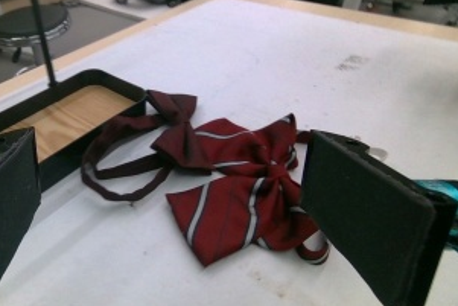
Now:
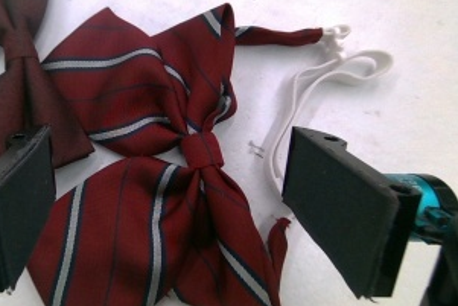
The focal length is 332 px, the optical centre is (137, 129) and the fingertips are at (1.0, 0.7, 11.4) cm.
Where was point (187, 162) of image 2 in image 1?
[271, 175]
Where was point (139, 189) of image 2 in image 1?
[241, 189]
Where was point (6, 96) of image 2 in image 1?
[176, 136]
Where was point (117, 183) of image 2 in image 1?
[229, 185]
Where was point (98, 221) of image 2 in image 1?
[217, 201]
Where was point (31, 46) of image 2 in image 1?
[188, 120]
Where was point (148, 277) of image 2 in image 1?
[247, 229]
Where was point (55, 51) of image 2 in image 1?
[199, 128]
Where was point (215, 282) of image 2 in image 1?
[289, 237]
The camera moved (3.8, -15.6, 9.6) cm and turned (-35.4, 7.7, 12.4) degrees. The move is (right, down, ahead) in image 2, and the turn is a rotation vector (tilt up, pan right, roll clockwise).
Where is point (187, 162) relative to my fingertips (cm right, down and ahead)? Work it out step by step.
Same point in image 1: (271, 175)
Lens distortion: small
Without the rotation = (271, 175) rotated by (35.4, -7.7, -12.4) degrees = (219, -70)
Shift in y = -70 − 162 = -232 px
Pixels from centre = -70 − 129 = -199 px
Depth = (focal length × move down − pixels from centre × move ahead) ÷ shift = (332 × (-15.6) − (-199) × 9.6) ÷ (-232) = (-5179.2 − (-1910.4)) ÷ (-232) = -3268.8 ÷ (-232) = 14.1 cm
Right of the camera = (x − centre x) × depth ÷ focal length = (187 − 137) × 14.1 ÷ 332 = 2.1 cm
Down from the camera = (y − centre y) × depth ÷ focal length = (162 − 129) × 14.1 ÷ 332 = 1.4 cm
From the fingertips = (right, down, depth) − fingertips = (2.1, 1.4, 14.1) − (1.0, 0.7, 11.4) = (1.1, 0.7, 2.7) cm
Between the fingers? no
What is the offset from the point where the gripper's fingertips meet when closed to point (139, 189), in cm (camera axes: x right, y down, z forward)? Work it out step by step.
Same point in image 1: (241, 189)
Lens distortion: small
Without the rotation = (241, 189) rotated by (35.4, -7.7, -12.4) degrees = (188, -46)
Shift in y = -46 − 189 = -235 px
Pixels from centre = -46 − 129 = -175 px
Depth = (focal length × move down − pixels from centre × move ahead) ÷ shift = (332 × (-15.6) − (-175) × 9.6) ÷ (-235) = (-5179.2 − (-1680)) ÷ (-235) = -3499.2 ÷ (-235) = 14.9 cm
Right of the camera = (x − centre x) × depth ÷ focal length = (139 − 137) × 14.9 ÷ 332 = 0.1 cm
Down from the camera = (y − centre y) × depth ÷ focal length = (189 − 129) × 14.9 ÷ 332 = 2.7 cm
From the fingertips = (right, down, depth) − fingertips = (0.1, 2.7, 14.9) − (1.0, 0.7, 11.4) = (-0.9, 2.0, 3.5) cm
Between the fingers? no
